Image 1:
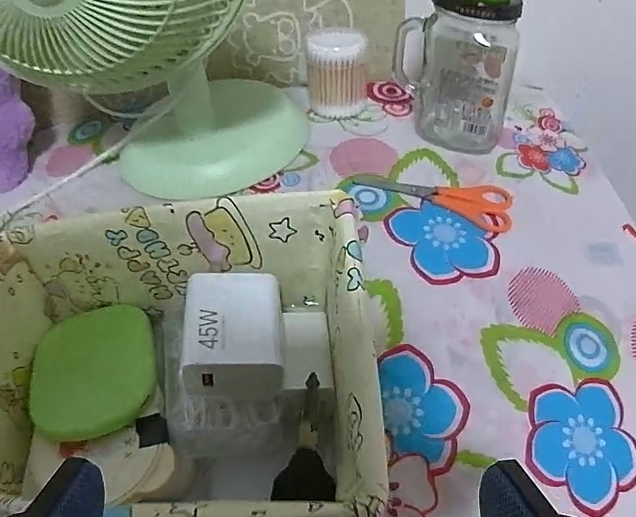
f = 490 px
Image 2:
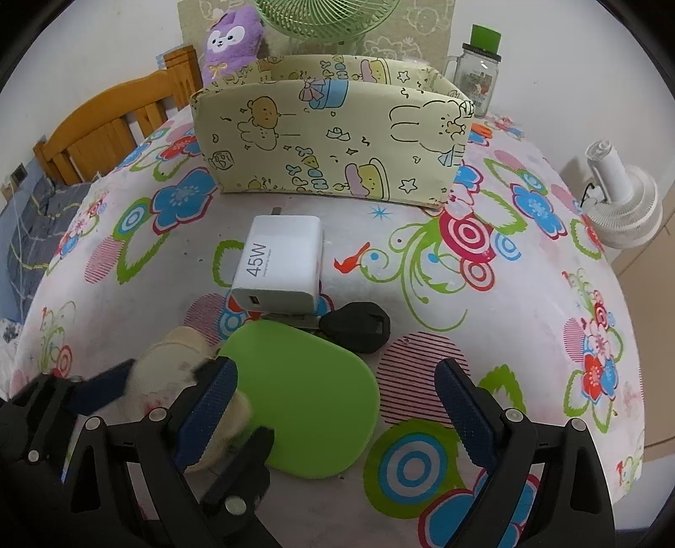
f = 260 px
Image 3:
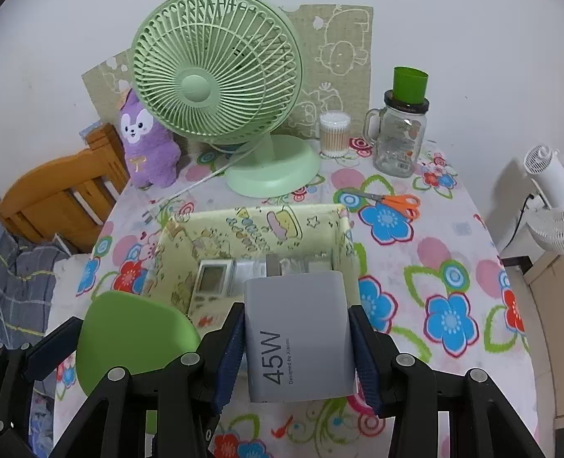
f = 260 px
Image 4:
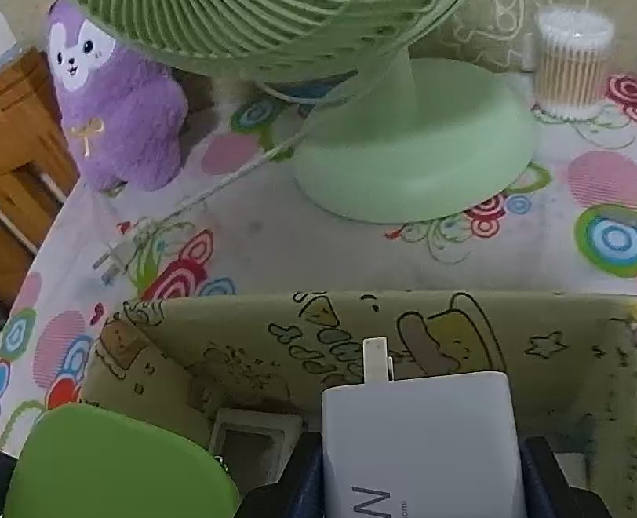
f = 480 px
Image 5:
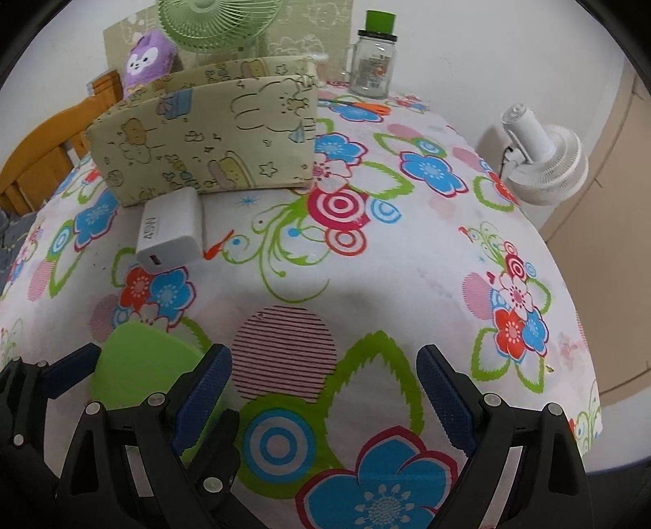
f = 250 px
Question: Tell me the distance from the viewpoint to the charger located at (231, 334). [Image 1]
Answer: Roughly 21.4 cm.

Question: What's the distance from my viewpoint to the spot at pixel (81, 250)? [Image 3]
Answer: Approximately 78.8 cm.

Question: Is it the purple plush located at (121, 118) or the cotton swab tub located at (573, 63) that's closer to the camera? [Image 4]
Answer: The cotton swab tub is the nearer one.

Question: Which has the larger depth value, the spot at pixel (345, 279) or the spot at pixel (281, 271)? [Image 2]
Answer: The spot at pixel (345, 279), by depth.

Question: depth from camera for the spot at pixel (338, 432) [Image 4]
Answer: I'd estimate 10.6 cm.

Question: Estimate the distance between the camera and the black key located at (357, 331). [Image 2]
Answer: 13.9 cm from the camera.

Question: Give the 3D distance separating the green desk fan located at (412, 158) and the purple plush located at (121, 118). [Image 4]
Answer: Somewhere around 23.2 cm.

